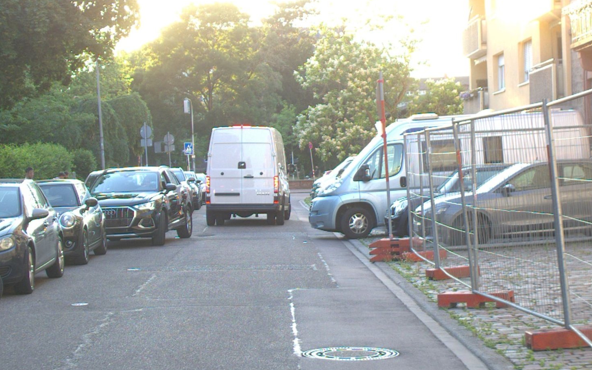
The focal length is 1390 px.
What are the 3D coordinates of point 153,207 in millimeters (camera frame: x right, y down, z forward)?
(-2786, 437, 27169)

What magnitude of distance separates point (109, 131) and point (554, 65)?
3334cm

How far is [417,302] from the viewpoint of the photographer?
16137 millimetres

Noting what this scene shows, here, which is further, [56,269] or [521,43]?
[521,43]

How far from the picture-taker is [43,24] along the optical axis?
34.8m

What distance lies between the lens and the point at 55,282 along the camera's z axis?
64.9 feet

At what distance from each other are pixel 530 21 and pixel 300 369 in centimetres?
3705

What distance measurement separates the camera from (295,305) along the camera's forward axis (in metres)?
15.9

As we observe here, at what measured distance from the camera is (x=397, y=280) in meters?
19.2

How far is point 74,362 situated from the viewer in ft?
37.2

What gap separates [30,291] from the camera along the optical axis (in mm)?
17620

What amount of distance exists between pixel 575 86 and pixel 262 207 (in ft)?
33.2

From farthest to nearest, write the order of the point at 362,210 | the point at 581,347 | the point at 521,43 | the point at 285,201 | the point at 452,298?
the point at 521,43 > the point at 285,201 > the point at 362,210 > the point at 452,298 > the point at 581,347

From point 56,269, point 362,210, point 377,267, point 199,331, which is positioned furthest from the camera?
point 362,210

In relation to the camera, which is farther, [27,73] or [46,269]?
[27,73]

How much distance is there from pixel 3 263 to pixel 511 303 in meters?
5.75

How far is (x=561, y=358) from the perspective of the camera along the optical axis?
35.5ft

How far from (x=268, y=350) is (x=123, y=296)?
5.53m

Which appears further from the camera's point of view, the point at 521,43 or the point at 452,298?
the point at 521,43

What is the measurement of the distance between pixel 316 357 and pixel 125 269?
10794 mm

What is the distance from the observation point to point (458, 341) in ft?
41.1

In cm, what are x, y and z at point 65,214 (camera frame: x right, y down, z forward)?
(-336, 42, 2022)

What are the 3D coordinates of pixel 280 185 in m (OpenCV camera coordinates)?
(-0.40, 0.02, 35.67)
